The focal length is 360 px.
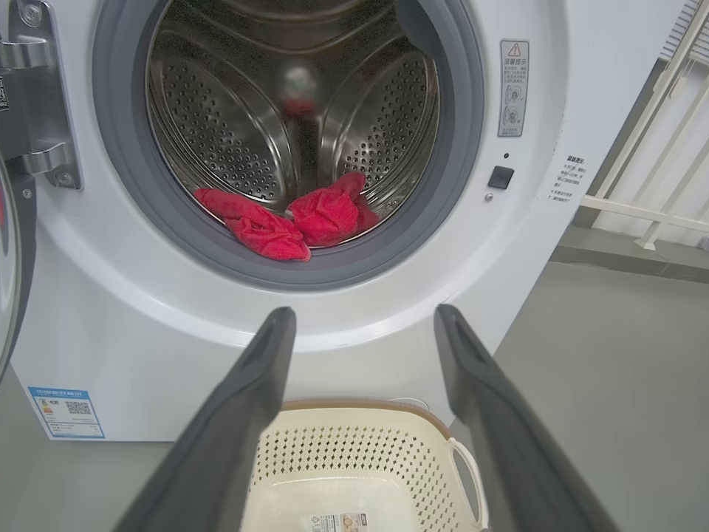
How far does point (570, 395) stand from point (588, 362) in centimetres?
17.9

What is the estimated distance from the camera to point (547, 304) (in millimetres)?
1141

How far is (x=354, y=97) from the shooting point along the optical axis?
62.0cm

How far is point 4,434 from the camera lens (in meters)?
0.50

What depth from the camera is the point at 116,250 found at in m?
0.37

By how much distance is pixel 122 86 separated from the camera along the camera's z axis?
296 millimetres

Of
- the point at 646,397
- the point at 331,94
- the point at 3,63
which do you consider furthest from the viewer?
the point at 646,397

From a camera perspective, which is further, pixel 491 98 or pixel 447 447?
pixel 447 447

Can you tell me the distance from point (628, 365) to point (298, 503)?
3.124ft

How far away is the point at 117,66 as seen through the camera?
288mm

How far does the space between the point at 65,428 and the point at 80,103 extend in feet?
1.41

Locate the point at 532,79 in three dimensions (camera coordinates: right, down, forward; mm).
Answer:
(164, -172, 330)

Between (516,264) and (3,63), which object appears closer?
(3,63)

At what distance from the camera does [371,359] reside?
0.47m

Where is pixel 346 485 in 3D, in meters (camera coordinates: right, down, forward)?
(-0.013, 0.338, 0.535)

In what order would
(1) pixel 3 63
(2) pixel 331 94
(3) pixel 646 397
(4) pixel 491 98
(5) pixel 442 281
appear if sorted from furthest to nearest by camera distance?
(3) pixel 646 397
(2) pixel 331 94
(5) pixel 442 281
(4) pixel 491 98
(1) pixel 3 63

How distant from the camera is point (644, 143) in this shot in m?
1.42

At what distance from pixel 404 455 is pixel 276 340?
533 mm

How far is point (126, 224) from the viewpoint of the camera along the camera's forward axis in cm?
35.5

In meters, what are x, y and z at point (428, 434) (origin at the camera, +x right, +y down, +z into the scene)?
(0.107, 0.245, 0.504)

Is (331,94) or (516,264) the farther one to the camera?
(331,94)

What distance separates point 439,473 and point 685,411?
786 mm

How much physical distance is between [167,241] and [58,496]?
39.4cm
